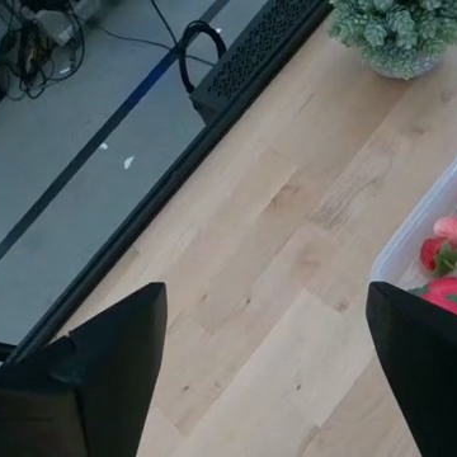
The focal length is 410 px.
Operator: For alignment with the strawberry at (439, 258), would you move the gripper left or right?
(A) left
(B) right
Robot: B
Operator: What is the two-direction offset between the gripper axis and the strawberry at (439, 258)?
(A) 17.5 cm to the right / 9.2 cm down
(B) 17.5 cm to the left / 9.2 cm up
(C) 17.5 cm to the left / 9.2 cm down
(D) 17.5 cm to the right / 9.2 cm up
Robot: A
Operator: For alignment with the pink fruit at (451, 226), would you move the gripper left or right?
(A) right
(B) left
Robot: A
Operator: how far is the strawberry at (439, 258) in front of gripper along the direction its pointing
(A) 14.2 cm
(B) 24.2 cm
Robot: B
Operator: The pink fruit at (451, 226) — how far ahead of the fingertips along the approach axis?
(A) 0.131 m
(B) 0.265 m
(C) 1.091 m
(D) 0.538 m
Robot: B
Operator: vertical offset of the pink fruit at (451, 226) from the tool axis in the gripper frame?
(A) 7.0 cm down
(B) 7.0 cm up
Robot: A
